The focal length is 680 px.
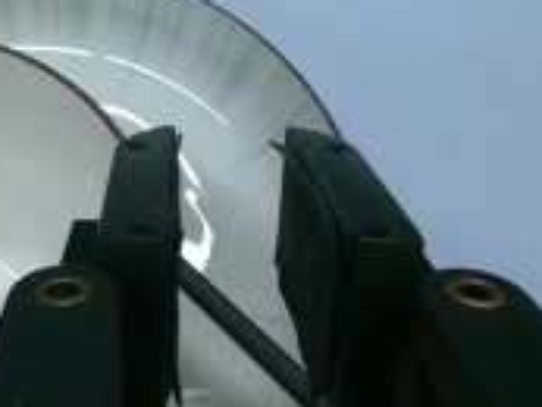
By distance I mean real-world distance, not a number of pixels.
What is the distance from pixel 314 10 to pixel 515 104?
0.075 metres

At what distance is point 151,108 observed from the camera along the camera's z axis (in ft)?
0.675

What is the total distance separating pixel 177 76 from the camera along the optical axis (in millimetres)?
206

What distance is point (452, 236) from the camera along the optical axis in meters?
0.217

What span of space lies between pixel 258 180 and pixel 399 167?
0.052m

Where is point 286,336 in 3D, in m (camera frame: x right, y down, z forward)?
(0.003, 0.034, 0.182)

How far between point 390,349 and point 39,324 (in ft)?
0.134

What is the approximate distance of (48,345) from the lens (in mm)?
62

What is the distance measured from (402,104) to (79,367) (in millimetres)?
191

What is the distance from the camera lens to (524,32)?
0.256 meters

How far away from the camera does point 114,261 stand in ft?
0.253

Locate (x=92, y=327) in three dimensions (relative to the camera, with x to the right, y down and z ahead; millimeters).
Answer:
(-18, 12, 65)

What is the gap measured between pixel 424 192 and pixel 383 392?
144mm

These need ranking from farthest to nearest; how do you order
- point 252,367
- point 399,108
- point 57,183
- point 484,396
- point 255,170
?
point 399,108 → point 255,170 → point 252,367 → point 57,183 → point 484,396

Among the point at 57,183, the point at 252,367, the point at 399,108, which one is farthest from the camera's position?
the point at 399,108

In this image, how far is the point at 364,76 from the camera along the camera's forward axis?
23.7 cm

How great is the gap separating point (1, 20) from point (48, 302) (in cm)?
16.2

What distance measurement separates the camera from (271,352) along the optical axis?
0.166 meters

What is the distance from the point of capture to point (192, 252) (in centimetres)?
19.0

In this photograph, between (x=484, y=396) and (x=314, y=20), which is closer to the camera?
(x=484, y=396)

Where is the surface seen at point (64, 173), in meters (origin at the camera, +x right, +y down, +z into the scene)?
(-0.047, -0.007, 0.149)

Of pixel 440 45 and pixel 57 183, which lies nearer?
pixel 57 183

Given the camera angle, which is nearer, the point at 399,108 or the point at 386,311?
the point at 386,311
